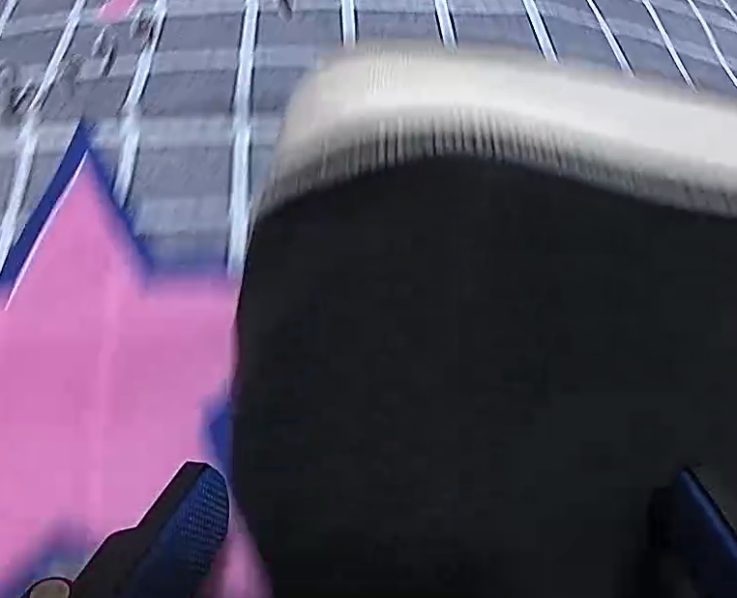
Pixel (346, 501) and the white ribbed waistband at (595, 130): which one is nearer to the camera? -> pixel (346, 501)
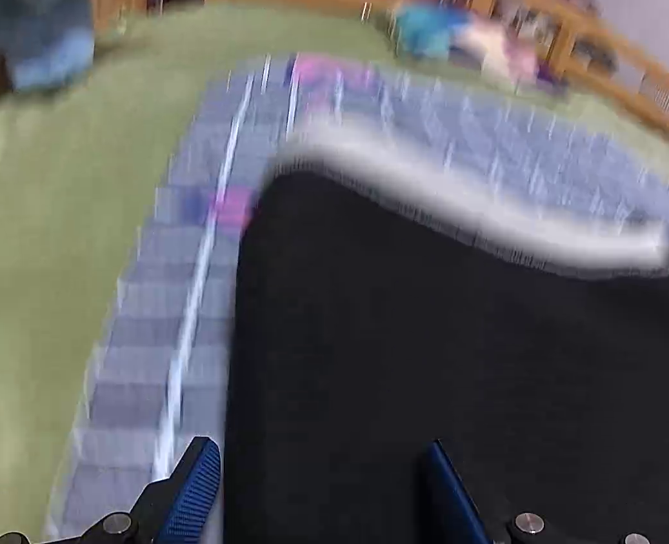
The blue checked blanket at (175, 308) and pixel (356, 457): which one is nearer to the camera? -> pixel (356, 457)
